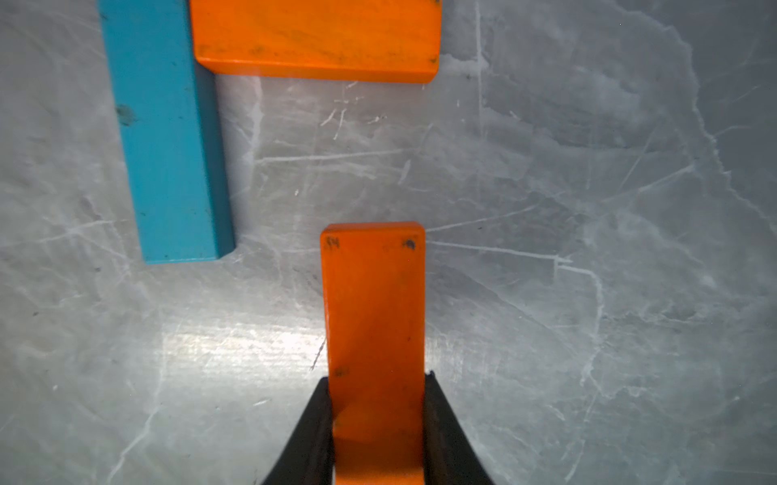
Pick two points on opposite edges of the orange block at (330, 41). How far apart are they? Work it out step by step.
Actual size ≈ 9.1 cm
Edges: (194, 41), (440, 41)
Size in the image = 440 - 194 = 246 px
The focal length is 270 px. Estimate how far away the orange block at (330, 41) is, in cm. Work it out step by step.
Depth = focal length × actual size / size in the image = 270 × 9.1 / 246 = 10.0 cm
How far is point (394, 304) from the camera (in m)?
0.07
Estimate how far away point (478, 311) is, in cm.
13.9
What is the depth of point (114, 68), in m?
0.10
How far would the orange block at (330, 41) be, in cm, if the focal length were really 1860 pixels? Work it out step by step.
Depth = focal length × actual size / size in the image = 1860 × 9.1 / 246 = 68.8 cm
